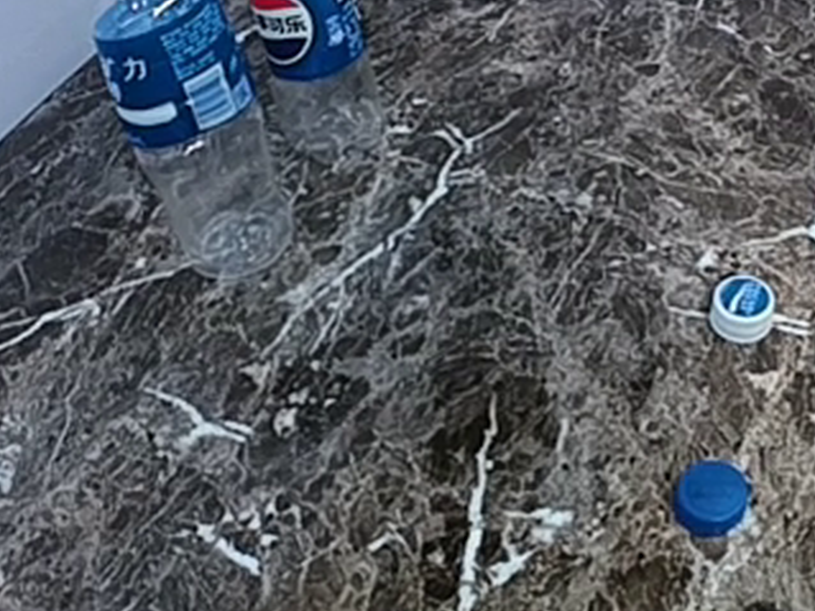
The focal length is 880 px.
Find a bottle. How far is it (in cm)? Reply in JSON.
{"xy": [167, 44], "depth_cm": 39.7}
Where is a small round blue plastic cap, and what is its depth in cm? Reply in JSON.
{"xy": [711, 492], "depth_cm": 31.7}
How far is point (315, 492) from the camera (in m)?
0.375
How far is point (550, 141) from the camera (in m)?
0.518
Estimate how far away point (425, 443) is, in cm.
38.1
